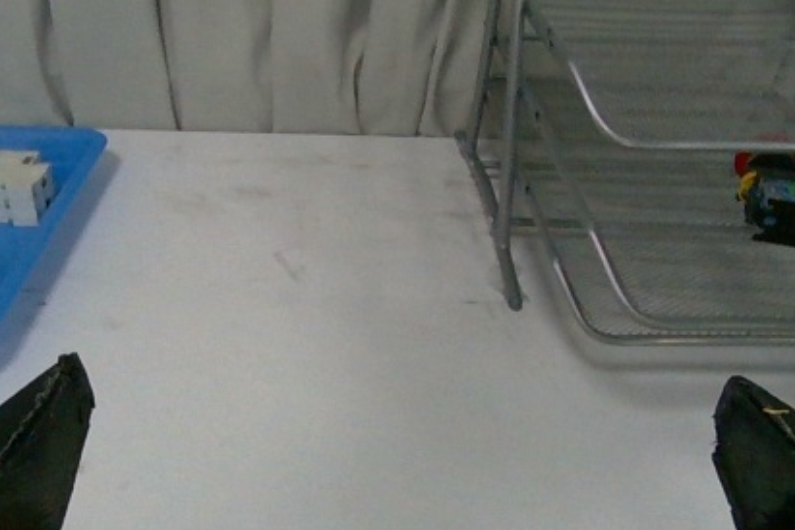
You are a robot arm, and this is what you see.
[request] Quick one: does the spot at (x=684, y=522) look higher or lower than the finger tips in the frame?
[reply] Lower.
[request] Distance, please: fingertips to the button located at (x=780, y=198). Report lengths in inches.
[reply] 16.6 in.
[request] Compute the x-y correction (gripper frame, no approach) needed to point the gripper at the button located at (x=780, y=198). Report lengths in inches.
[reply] Right 10.0 in / down 5.7 in.
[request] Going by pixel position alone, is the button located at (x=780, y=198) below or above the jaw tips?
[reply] Above.
